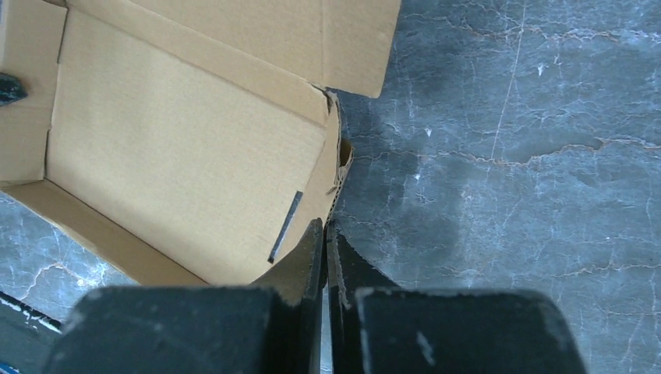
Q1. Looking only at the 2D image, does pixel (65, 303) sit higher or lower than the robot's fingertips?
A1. lower

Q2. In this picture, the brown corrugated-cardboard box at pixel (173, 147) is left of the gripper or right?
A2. left

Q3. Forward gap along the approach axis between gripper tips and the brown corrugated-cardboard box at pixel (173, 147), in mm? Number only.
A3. 75

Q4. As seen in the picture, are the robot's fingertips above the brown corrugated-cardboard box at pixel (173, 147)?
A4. no

